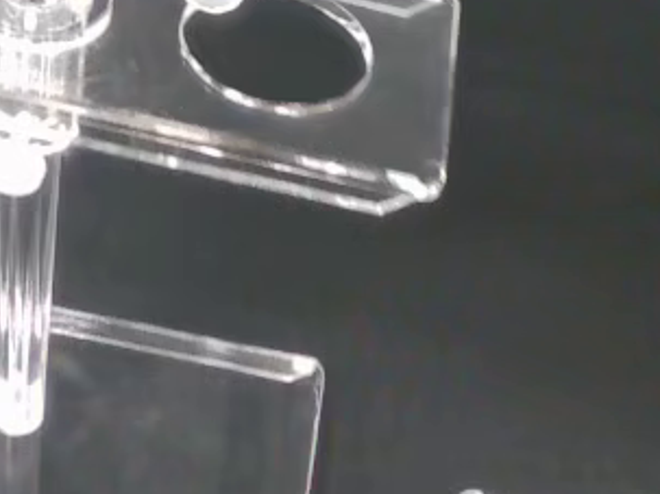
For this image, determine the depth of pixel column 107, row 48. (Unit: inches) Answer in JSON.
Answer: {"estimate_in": 11.6}
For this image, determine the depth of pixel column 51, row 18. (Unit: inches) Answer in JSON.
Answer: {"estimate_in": 11.5}
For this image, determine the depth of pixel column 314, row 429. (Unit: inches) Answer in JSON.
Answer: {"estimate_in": 18.4}
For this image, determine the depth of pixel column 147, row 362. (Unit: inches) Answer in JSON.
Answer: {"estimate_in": 18.6}
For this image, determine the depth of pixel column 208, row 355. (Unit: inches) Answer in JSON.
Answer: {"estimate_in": 18.9}
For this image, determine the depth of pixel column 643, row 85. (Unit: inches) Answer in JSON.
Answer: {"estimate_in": 25.0}
